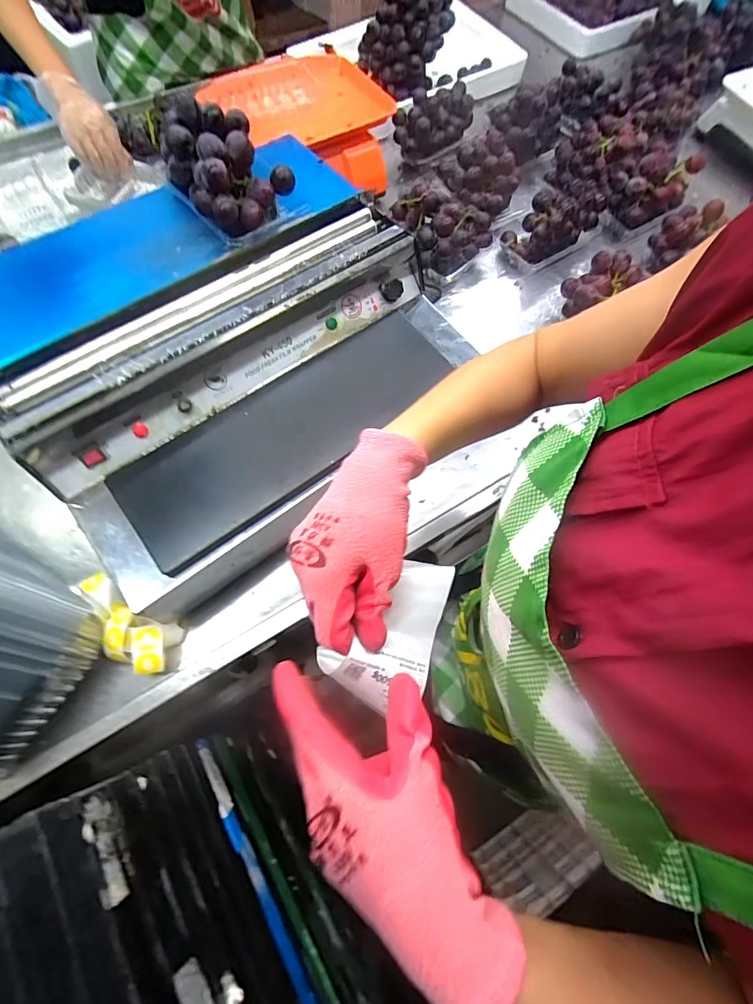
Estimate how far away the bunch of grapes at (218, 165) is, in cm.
49.5
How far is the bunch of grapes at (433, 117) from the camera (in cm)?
79.1
